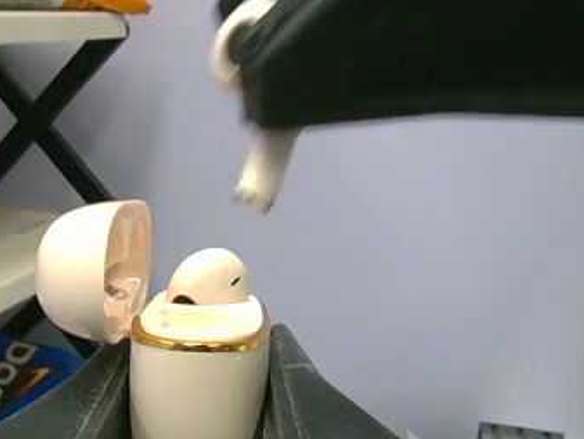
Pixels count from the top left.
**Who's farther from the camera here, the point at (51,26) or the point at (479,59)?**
The point at (51,26)

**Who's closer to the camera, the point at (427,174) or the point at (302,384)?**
The point at (302,384)

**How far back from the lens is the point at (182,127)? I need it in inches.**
Approx. 29 in

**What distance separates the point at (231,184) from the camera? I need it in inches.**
Approx. 29 in

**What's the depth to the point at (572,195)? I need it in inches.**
Approx. 28 in

